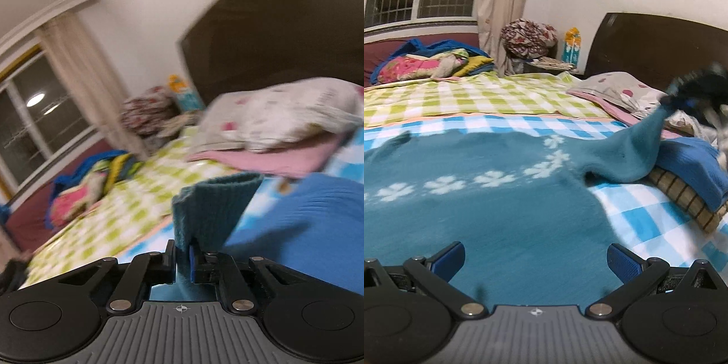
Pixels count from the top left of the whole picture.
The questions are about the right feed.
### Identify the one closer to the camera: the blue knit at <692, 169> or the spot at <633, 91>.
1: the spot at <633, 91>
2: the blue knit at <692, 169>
2

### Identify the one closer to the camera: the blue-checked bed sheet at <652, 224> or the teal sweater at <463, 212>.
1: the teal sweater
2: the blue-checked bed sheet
1

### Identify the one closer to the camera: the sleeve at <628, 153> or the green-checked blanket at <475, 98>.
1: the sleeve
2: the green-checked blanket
1

